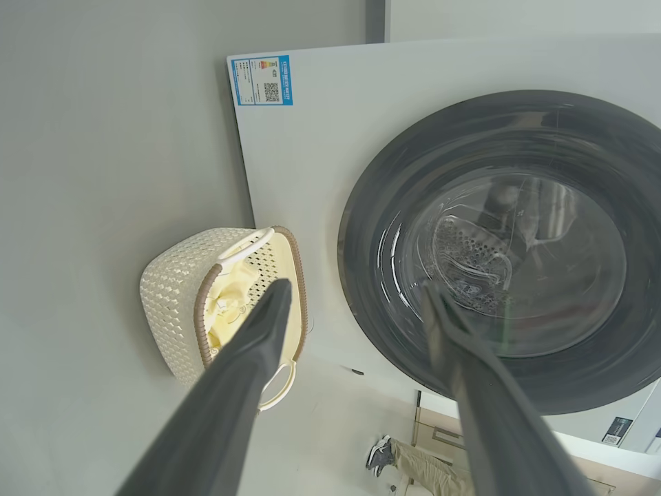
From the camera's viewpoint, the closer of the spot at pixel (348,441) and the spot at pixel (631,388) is the spot at pixel (631,388).
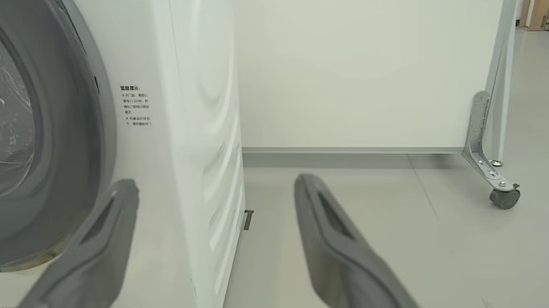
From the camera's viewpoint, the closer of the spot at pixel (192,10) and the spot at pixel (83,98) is the spot at pixel (83,98).
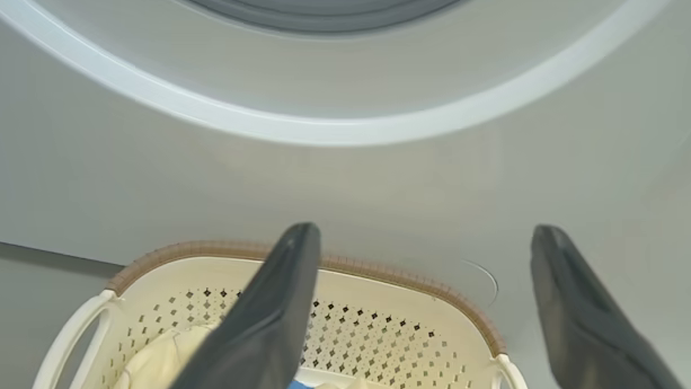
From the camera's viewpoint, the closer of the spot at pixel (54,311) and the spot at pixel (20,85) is the spot at pixel (20,85).
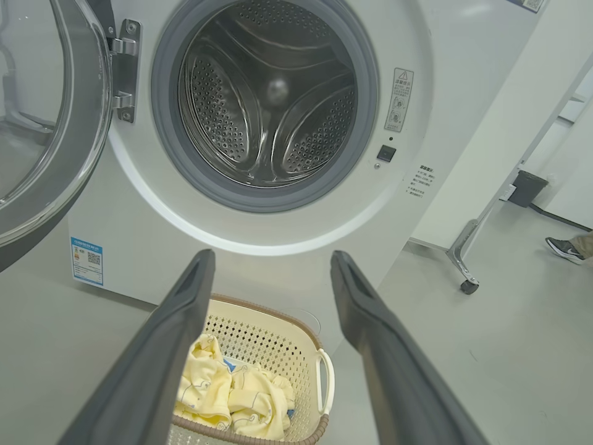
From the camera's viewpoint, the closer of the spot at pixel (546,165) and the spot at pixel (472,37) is the spot at pixel (472,37).
